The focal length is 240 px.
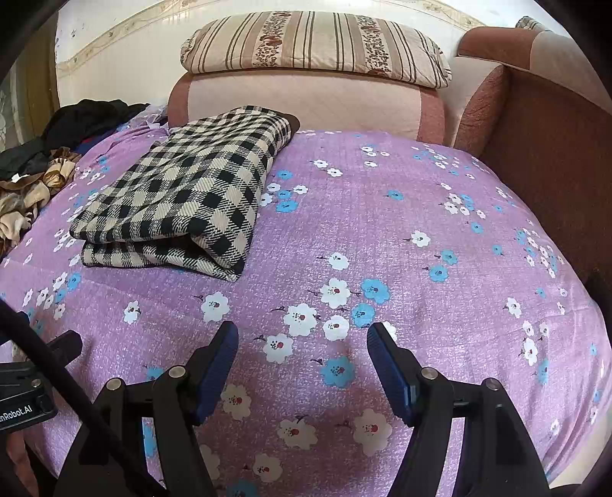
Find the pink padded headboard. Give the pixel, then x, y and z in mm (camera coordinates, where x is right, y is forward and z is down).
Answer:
(306,103), at (11, 485, -394)

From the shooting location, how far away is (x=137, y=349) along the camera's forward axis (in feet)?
0.427

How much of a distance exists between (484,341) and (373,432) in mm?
116

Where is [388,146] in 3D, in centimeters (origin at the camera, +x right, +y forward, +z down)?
(17.6, 41.7, -23.8)

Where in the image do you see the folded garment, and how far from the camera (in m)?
(184, 191), 0.162 m

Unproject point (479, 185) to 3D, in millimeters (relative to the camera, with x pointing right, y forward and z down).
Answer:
(347, 346, -153)

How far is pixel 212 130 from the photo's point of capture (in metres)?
0.299

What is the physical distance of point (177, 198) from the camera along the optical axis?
159 mm

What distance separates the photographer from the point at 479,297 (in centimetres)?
17.0

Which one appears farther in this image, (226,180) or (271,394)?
(226,180)

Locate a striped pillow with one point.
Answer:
(314,46)

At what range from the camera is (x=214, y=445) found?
94mm

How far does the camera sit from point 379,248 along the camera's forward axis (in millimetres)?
216

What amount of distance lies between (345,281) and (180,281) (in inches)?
5.43

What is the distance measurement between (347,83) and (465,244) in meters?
0.487

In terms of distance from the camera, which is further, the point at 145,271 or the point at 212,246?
the point at 145,271

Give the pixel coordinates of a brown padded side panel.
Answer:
(555, 161)

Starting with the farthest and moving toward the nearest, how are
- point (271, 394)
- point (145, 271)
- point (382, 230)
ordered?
point (382, 230)
point (145, 271)
point (271, 394)

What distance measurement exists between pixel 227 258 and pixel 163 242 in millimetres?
62

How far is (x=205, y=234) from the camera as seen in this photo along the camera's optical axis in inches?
5.93

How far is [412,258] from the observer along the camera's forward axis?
20.7cm
